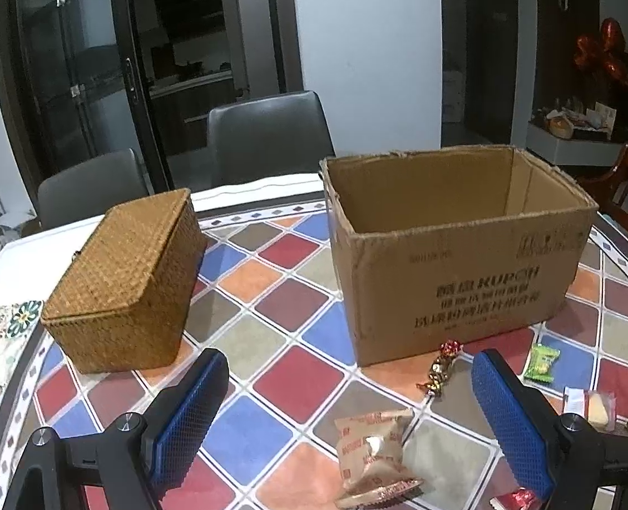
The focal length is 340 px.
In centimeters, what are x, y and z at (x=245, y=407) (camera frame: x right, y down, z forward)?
(-6.6, 14.1, 29.3)

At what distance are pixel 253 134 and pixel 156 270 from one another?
78.1cm

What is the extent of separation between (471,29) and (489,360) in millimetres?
3729

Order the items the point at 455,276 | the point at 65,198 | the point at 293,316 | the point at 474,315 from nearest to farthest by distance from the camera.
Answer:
the point at 455,276 → the point at 474,315 → the point at 293,316 → the point at 65,198

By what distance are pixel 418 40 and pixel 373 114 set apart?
0.38 m

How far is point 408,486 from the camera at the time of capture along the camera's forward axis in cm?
19.6

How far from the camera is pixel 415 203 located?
37.2cm

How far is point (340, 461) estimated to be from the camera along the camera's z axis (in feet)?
0.73

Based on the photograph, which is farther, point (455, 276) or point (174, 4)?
point (174, 4)

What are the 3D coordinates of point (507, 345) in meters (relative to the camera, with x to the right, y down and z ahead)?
(0.196, 0.093, 0.300)

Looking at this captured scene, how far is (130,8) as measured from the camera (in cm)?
105.4

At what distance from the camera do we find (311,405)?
0.944 feet

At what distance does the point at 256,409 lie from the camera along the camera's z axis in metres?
0.29

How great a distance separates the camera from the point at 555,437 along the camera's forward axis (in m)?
0.06

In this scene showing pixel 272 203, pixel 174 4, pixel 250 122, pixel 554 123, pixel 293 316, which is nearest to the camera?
pixel 293 316

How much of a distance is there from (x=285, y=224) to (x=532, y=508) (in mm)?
497

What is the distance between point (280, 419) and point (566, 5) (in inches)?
112.37

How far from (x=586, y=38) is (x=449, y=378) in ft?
9.10

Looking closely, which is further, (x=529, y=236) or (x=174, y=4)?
(x=174, y=4)

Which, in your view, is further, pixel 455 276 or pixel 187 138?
pixel 187 138

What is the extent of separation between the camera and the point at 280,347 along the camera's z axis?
1.141 feet

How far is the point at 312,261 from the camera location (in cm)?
45.8

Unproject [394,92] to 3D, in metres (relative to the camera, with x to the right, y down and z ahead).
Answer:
(0.326, -0.687, 1.297)
